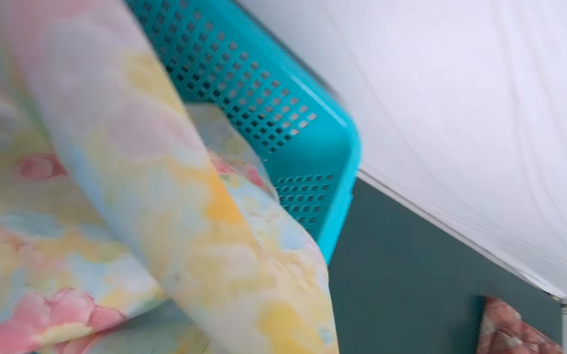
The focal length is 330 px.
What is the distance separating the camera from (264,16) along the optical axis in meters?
0.24

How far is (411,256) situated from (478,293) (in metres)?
0.16

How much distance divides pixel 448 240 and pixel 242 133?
345 millimetres

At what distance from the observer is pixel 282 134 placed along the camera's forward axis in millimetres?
304

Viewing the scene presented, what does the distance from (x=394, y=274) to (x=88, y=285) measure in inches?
13.54

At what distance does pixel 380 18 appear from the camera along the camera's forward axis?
0.21m

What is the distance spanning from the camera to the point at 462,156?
0.31m

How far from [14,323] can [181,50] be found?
0.20 m

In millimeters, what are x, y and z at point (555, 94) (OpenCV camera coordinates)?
(190, -54, 206)

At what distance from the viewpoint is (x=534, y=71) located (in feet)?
0.64

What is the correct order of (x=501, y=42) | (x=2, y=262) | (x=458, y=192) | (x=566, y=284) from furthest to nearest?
(x=566, y=284)
(x=458, y=192)
(x=501, y=42)
(x=2, y=262)

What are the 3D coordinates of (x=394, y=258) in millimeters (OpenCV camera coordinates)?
(147, 100, 408)

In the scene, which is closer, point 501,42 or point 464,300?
point 501,42

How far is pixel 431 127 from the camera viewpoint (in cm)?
28.5

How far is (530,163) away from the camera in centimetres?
28.2

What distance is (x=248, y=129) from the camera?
0.32 metres

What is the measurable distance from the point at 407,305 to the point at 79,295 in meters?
0.37

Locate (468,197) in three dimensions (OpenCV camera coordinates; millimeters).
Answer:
(229, 24, 374)

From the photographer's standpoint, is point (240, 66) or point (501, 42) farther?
point (240, 66)

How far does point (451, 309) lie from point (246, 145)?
37.6 centimetres

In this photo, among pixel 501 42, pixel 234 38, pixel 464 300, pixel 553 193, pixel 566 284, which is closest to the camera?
pixel 501 42

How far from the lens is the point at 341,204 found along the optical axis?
10.15 inches

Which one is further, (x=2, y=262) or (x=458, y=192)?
(x=458, y=192)
